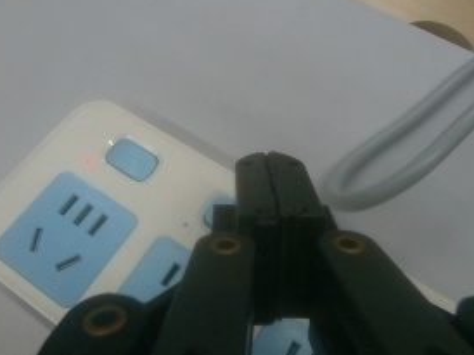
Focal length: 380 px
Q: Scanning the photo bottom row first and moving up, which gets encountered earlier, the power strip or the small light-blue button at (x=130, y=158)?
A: the power strip
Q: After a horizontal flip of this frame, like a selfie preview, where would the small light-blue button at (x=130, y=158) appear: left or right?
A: right
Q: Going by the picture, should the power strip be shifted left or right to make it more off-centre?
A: left
